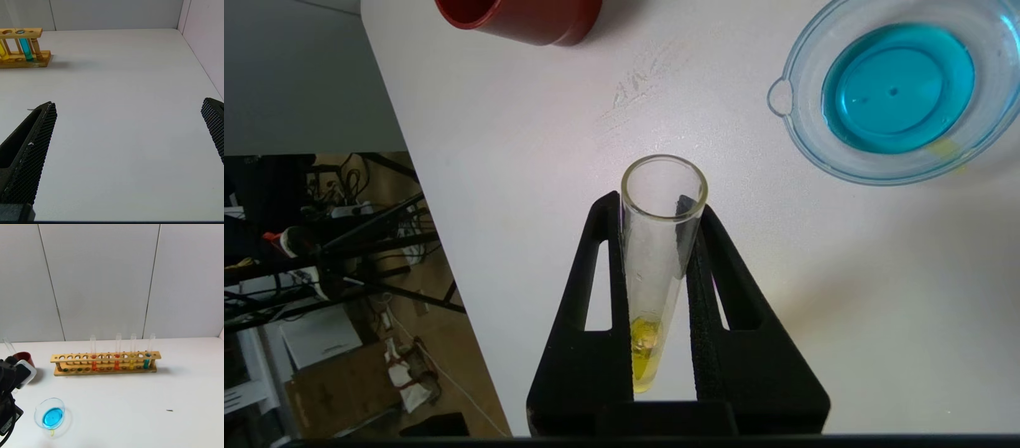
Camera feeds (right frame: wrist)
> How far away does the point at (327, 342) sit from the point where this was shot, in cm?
218.2 centimetres
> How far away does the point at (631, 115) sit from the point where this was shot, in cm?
29.4 centimetres
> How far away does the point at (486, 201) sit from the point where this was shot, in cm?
40.3 centimetres
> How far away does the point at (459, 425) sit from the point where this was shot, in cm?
199.2 centimetres
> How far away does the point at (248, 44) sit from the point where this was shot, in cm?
48.8 centimetres
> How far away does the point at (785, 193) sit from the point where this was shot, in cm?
24.1 centimetres
